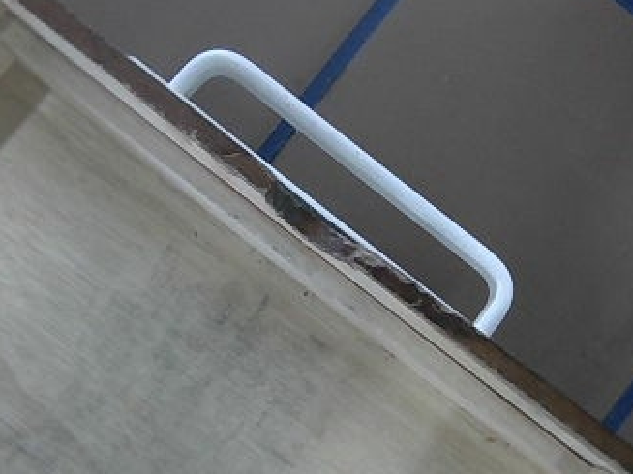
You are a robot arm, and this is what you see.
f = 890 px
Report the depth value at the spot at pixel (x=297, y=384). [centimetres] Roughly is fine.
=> I'd say 39 cm.
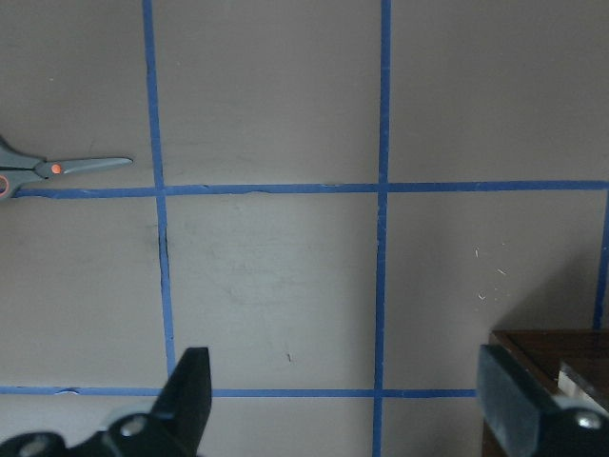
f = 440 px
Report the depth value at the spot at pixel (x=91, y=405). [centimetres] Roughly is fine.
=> I'd say 52 cm.
